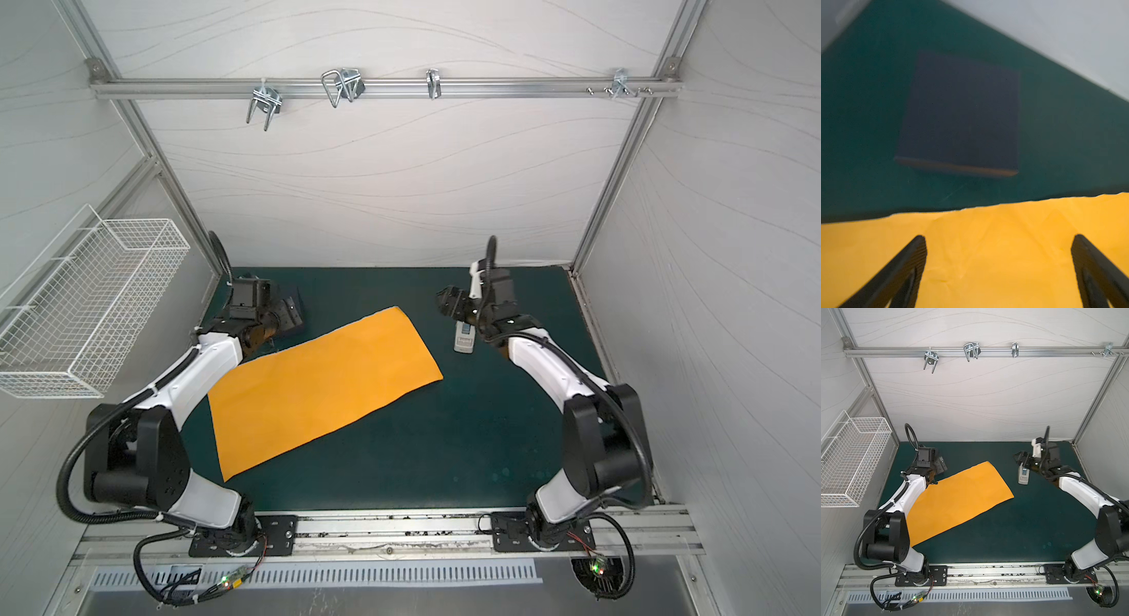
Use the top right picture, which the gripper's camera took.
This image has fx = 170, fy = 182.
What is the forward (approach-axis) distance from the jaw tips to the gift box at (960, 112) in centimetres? 13.8
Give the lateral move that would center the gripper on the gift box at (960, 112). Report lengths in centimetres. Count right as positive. -4.6
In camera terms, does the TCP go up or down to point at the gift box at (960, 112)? up
